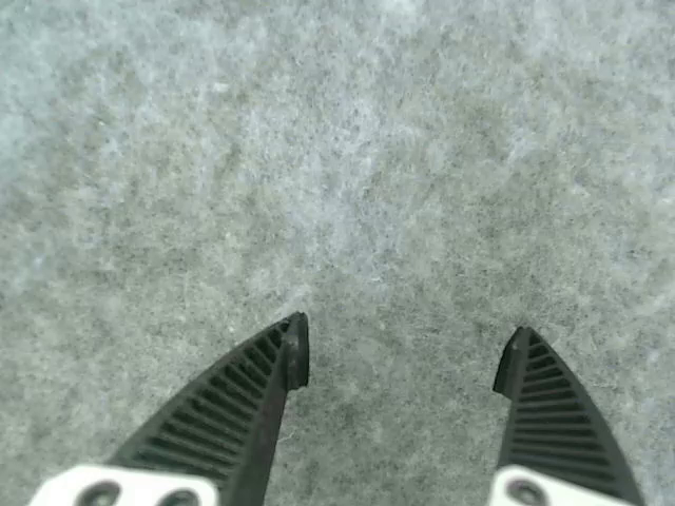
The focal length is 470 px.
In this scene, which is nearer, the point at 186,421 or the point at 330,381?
the point at 186,421

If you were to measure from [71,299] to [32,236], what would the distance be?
0.059 ft

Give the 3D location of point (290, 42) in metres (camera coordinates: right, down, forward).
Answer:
(-0.016, -0.059, 0.134)

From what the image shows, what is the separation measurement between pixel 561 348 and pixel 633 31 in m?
0.110

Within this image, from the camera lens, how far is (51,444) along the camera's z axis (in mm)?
116

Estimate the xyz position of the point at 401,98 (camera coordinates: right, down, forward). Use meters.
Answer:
(0.016, -0.046, 0.141)

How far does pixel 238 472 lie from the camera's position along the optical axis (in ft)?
0.252

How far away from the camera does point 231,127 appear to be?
129 millimetres

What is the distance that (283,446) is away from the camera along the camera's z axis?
12.8 cm

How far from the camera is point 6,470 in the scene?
0.372ft

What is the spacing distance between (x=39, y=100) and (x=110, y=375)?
0.071 m

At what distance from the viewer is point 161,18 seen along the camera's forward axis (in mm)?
126

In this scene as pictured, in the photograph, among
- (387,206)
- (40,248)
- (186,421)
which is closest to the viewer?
(186,421)

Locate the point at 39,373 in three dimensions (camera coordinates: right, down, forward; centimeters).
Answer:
(-7.5, 2.9, 11.6)

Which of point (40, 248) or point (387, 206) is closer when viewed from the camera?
point (40, 248)

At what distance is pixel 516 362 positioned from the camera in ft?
0.353

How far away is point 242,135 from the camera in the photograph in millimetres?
130

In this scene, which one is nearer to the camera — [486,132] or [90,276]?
[90,276]

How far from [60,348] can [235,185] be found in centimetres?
5.9

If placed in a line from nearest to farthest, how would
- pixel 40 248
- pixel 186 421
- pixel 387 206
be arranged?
pixel 186 421 → pixel 40 248 → pixel 387 206

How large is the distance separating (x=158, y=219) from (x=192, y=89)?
36mm

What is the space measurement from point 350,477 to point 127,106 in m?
0.115

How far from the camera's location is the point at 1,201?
116mm
